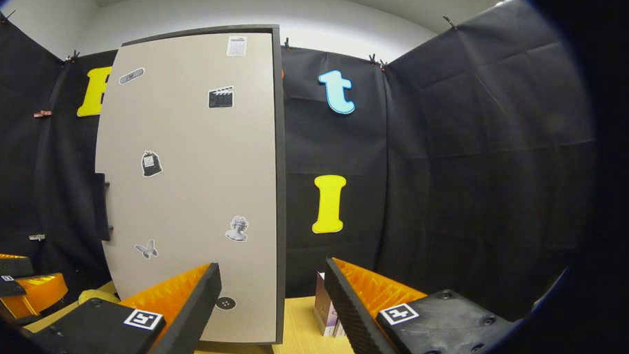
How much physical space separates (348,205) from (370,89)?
73.8 cm

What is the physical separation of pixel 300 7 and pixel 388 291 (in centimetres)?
166.3

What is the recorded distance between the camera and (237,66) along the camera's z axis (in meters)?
0.335

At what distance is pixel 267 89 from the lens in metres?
0.351

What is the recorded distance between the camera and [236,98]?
1.101ft

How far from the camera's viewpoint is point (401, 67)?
1045 mm

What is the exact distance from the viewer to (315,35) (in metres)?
1.110

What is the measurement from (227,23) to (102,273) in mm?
1598

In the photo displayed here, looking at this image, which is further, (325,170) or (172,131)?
(325,170)

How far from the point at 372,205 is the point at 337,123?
0.506 metres

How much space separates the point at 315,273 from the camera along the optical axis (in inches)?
40.97

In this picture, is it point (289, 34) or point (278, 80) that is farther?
point (289, 34)

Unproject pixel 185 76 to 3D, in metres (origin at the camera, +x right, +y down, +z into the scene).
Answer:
(-0.220, -0.204, 0.307)

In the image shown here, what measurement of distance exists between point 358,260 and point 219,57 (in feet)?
3.793

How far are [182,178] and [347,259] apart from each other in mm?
988

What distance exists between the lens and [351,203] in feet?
3.597

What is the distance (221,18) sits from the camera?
0.873m

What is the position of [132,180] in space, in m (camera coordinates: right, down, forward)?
(-0.307, 0.012, 0.289)

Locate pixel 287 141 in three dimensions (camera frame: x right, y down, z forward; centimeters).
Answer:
(-12.2, -18.6, 100.8)

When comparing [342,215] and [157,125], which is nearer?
[157,125]

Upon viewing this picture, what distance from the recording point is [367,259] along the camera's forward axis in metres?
1.113
